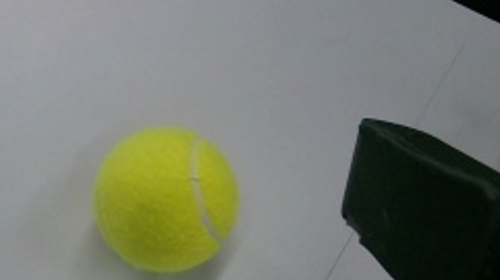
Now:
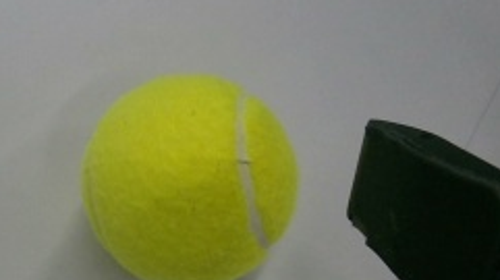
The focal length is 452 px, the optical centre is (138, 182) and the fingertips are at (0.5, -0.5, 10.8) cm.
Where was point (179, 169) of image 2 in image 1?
[153, 184]
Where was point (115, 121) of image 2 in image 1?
[114, 158]
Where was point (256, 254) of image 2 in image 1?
[208, 240]
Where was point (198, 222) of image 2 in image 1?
[167, 218]
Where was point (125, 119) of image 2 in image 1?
[120, 156]
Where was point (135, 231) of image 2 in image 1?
[128, 226]
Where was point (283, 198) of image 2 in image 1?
[223, 203]
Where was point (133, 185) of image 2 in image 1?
[125, 196]
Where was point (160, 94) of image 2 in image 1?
[142, 139]
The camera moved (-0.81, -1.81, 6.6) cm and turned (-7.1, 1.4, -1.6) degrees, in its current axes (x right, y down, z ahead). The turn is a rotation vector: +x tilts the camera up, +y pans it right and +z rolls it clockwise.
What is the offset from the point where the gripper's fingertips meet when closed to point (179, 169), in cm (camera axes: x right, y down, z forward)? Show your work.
In image 1: (153, 184)
Lens distortion: small
With the camera's turn undone = (153, 184) rotated by (7.1, -1.4, 1.6) degrees = (143, 128)
Disparity in y = 128 - 169 = -41 px
Pixels from centre = 128 - 182 = -54 px
Depth = (focal length × move down - pixels from centre × move ahead) / disparity = (452 × (-1.81) - (-54) × 6.6) / (-41) = (-818.12 - (-356.4)) / (-41) = -461.72 / (-41) = 11.3 cm
Right of the camera = (x - centre x) × depth / focal length = (179 - 138) × 11.3 / 452 = 1.0 cm
Down from the camera = (y - centre y) × depth / focal length = (169 - 182) × 11.3 / 452 = -0.3 cm
From the fingertips = (right, down, depth) - fingertips = (1.0, -0.3, 11.3) - (0.5, -0.5, 10.8) = (0.5, 0.2, 0.5) cm
Between the fingers? yes
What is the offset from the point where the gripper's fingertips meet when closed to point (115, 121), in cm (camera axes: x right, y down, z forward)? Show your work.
In image 1: (114, 158)
Lens distortion: small
With the camera's turn undone = (114, 158) rotated by (7.1, -1.4, 1.6) degrees = (104, 100)
Disparity in y = 100 - 121 = -21 px
Pixels from centre = 100 - 182 = -82 px
Depth = (focal length × move down - pixels from centre × move ahead) / disparity = (452 × (-1.81) - (-82) × 6.6) / (-21) = (-818.12 - (-541.2)) / (-21) = -276.92 / (-21) = 13.2 cm
Right of the camera = (x - centre x) × depth / focal length = (115 - 138) × 13.2 / 452 = -0.7 cm
Down from the camera = (y - centre y) × depth / focal length = (121 - 182) × 13.2 / 452 = -1.8 cm
From the fingertips = (right, down, depth) - fingertips = (-0.7, -1.8, 13.2) - (0.5, -0.5, 10.8) = (-1.2, -1.3, 2.4) cm
Between the fingers? no
